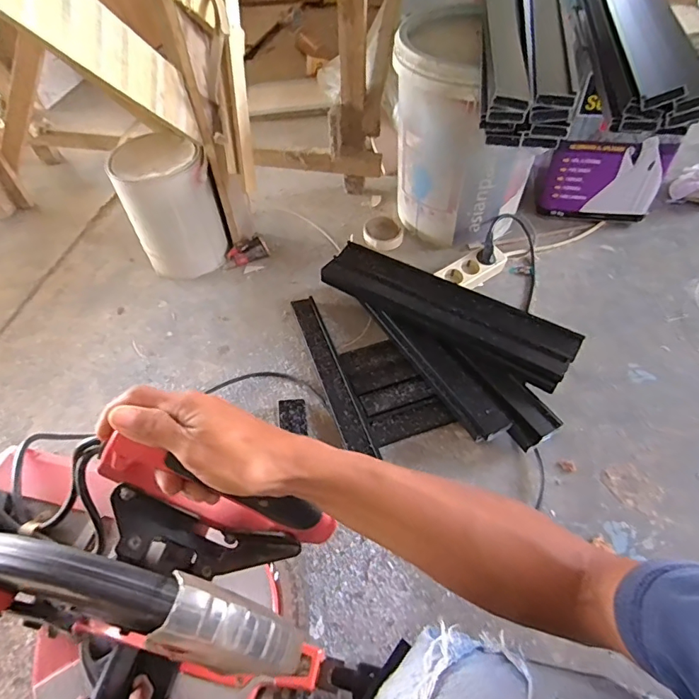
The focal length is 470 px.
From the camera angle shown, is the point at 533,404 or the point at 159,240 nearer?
the point at 533,404

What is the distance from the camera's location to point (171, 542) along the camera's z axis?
416 millimetres

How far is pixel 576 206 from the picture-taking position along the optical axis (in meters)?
1.026

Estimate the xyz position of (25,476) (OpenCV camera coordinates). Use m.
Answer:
(-0.321, 0.126, 0.467)

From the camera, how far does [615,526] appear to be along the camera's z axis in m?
0.656

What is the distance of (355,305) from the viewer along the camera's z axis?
914 millimetres

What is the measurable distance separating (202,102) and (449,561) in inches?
30.78

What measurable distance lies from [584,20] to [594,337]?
575mm

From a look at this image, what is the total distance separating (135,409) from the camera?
327mm

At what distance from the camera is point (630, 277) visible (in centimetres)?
93.8

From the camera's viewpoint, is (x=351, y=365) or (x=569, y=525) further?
(x=351, y=365)

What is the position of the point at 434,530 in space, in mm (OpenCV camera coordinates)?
(61, 129, 337)

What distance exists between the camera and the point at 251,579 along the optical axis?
563 mm

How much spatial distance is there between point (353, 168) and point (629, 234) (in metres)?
0.623

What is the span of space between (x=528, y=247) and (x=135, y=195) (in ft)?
2.528

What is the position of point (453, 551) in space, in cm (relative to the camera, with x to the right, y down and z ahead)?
(7.4, 14.4, 33.7)

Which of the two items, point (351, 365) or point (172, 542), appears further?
point (351, 365)

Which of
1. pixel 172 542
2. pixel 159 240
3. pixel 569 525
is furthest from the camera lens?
pixel 159 240

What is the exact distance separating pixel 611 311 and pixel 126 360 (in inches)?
35.57

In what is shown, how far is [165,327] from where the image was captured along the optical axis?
0.910 metres

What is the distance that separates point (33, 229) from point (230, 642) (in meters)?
1.095

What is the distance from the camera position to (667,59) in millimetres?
646

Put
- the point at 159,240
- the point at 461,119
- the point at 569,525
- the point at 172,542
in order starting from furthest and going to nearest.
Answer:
1. the point at 159,240
2. the point at 461,119
3. the point at 569,525
4. the point at 172,542
